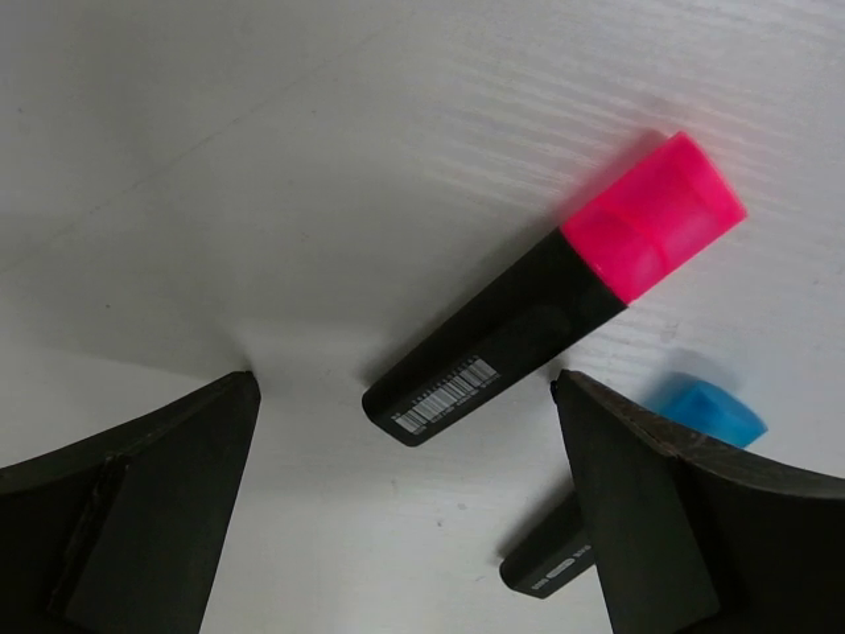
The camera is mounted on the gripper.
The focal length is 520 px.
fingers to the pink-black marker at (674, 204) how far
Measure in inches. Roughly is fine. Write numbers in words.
Three inches.
